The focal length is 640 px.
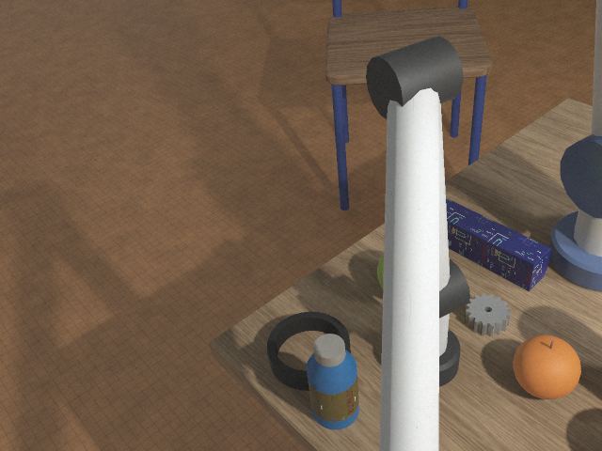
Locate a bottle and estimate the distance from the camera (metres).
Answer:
[333, 383], 0.613 metres

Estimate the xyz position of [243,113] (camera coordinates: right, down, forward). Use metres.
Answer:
(-0.226, -0.439, 2.502)

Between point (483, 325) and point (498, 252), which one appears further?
point (498, 252)

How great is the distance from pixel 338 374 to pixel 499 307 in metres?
0.237

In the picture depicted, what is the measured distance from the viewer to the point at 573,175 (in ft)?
2.366

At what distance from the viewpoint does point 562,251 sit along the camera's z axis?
0.778m

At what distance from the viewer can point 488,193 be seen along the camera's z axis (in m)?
0.930

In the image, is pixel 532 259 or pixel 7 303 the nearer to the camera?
pixel 532 259

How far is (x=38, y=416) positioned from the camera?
59.38 inches

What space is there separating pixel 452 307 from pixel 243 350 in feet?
0.851

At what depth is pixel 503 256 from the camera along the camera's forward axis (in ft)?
2.558

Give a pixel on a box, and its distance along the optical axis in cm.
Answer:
[496, 246], 78.0 cm

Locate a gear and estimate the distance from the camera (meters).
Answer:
(487, 315), 0.732 meters

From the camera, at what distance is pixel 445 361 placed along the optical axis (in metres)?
0.670

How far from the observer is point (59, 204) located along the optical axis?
2.154 meters

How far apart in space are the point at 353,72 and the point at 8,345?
115.9 cm

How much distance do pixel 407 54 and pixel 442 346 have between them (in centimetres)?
31.8

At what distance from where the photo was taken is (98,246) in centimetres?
196.5

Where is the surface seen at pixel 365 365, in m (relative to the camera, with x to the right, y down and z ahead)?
(0.072, 0.158, 0.718)

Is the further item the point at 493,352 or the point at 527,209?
the point at 527,209
